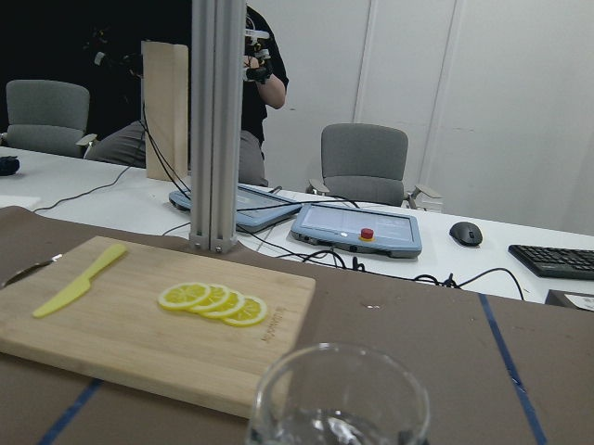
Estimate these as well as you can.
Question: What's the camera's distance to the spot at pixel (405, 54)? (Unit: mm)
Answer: ~2283 millimeters

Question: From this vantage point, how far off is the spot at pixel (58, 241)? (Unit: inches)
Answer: ~25.0 inches

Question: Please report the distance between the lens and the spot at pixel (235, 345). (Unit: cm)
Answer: ~42.9 centimeters

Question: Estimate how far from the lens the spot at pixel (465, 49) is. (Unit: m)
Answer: ~2.231 meters

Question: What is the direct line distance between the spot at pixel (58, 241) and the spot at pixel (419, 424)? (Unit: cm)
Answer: ~61.3 centimeters

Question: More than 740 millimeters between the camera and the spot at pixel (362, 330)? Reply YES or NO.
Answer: NO

